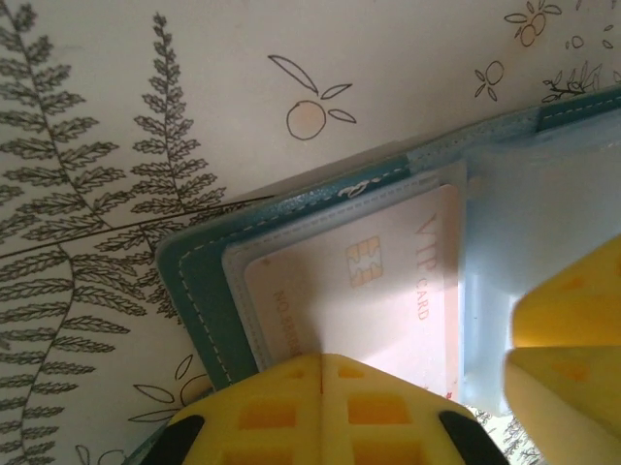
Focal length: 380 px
Distance from pixel (51, 344) to the pale pink credit card near (388, 281)?
(A) 2.8 inches (B) 0.6 inches (C) 1.3 inches
A

Check which of pixel (179, 82) and the pale pink credit card near (388, 281) is farther from the camera.
(A) pixel (179, 82) (B) the pale pink credit card near (388, 281)
B

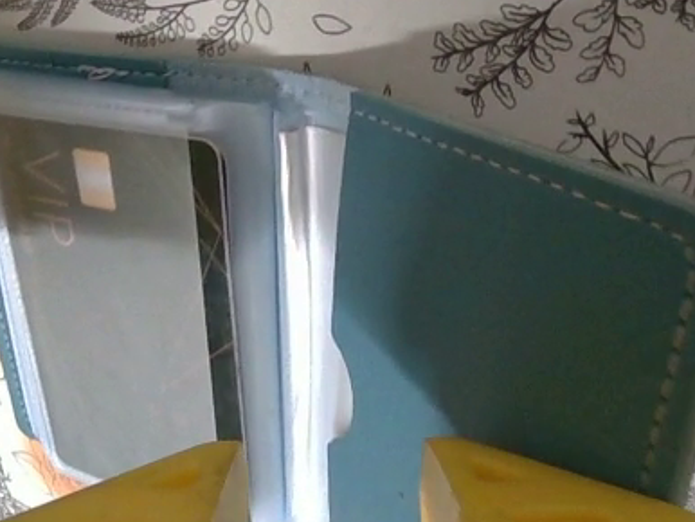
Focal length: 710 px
Distance from the dark credit card near (114, 294) to pixel (425, 36)?
(A) 1.9 inches (B) 4.9 inches (C) 3.1 inches
C

Check which of pixel (524, 20) and the dark credit card near (114, 294) is farther from the camera.
(A) pixel (524, 20) (B) the dark credit card near (114, 294)
B

